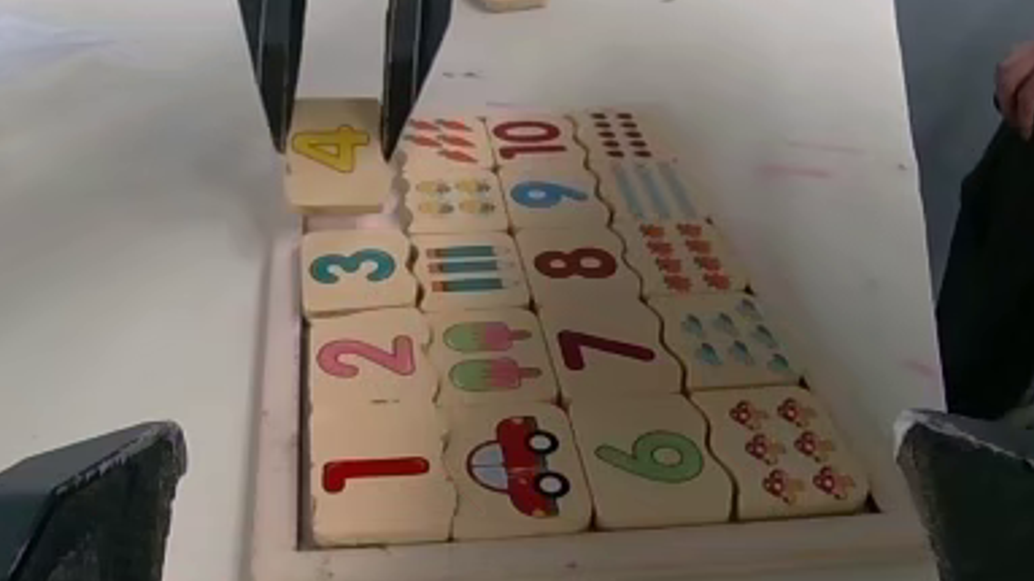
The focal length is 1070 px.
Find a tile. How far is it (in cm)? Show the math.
Location: (654, 476)
Opposite edges: (586, 464), (710, 457)
Apparent size = √((710 - 586)² + (464 - 457)²) = 124 px
Physical size ≈ 2.6 cm
Depth = focal length · physical size / apparent size = 1070 · 2.6 / 124 = 22.4 cm
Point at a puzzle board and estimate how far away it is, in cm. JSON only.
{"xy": [535, 382], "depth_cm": 23.7}
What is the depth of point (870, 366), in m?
0.25
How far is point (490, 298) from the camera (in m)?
0.26
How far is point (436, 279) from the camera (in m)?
0.27
